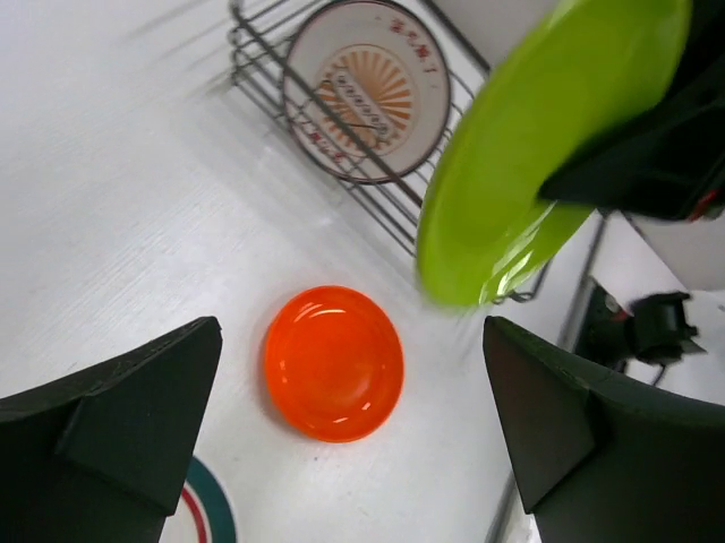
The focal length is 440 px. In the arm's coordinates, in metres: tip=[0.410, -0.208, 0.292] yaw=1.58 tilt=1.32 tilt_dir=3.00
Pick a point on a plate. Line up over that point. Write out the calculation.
Plate: pixel (370, 59)
Going straight down, the gripper lands at: (204, 405)
Offset right in the picture ~ 0.093 m
Offset up in the picture ~ 0.318 m
Picture right, in the arm's axes = (cos(yaw), sin(yaw)) = (cos(1.58), sin(1.58)) = (-0.009, 1.000)
Picture up, in the arm's axes = (-sin(yaw), cos(yaw)) = (-1.000, -0.009)
Move = offset right * picture right + offset up * picture up = 0.093 * (-0.009, 1.000) + 0.318 * (-1.000, -0.009) = (-0.319, 0.090) m
New position = tip + move = (0.410, -0.208) + (-0.319, 0.090) = (0.091, -0.118) m
Length of the move = sqrt((-0.319)**2 + 0.090**2) = 0.331 m
Already lined up (within 0.02 m)? 0.331 >= 0.02, so no
